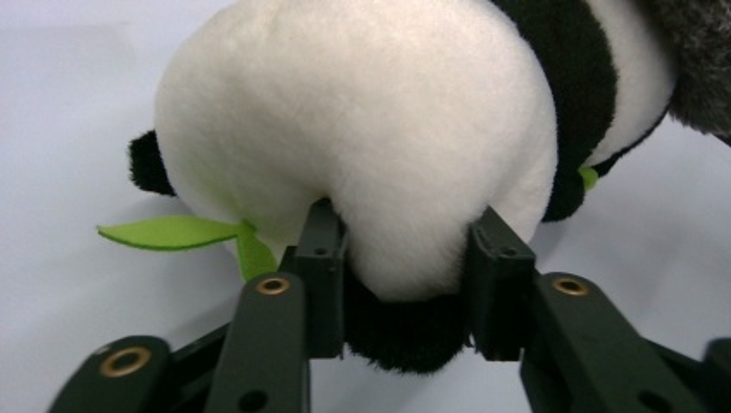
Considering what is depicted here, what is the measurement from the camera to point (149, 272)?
0.484 ft

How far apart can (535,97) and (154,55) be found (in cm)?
21.5

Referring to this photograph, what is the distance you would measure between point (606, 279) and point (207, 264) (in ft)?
0.729

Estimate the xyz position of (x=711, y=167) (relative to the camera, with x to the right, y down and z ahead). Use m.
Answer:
(0.330, -0.037, 0.355)

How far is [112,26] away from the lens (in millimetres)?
223

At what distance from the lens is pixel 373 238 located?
0.088 m

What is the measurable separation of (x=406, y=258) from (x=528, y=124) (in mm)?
50

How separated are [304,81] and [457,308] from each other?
68 millimetres

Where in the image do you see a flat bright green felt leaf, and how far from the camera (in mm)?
[173, 233], 105 mm

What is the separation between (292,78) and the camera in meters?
0.088

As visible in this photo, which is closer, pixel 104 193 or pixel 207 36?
pixel 207 36

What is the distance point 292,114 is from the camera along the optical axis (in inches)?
3.27

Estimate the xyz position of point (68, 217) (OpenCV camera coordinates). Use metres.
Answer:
(-0.120, 0.004, 0.150)

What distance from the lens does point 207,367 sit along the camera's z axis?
66 millimetres

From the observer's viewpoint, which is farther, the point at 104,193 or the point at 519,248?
the point at 104,193

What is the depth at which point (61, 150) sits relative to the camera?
0.544 feet

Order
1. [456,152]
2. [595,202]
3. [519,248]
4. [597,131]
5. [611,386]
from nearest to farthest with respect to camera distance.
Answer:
[611,386]
[519,248]
[456,152]
[597,131]
[595,202]

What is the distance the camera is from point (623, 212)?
10.60 inches

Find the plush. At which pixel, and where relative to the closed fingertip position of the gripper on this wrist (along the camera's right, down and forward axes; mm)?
(362, 129), offset (-10, -26, -22)
